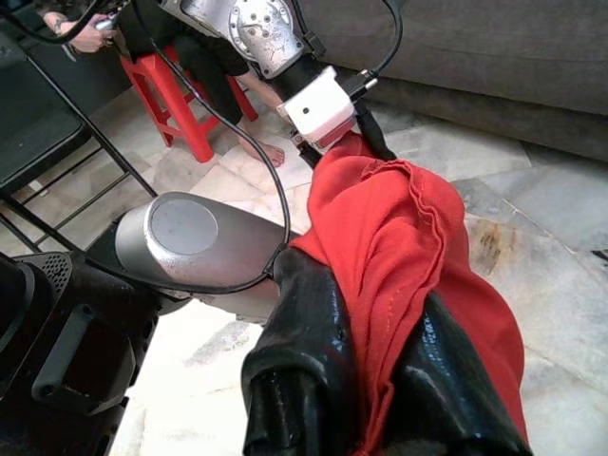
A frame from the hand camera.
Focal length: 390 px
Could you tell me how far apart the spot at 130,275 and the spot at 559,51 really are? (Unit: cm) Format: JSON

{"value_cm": 90.3}

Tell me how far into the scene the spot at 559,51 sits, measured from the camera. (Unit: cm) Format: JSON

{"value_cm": 77.8}

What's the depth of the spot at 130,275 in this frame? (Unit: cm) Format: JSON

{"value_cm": 29.1}

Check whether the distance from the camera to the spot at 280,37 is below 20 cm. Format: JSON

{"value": false}

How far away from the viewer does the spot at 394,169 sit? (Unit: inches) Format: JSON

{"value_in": 3.4}

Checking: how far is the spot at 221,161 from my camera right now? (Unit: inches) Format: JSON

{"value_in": 64.2}

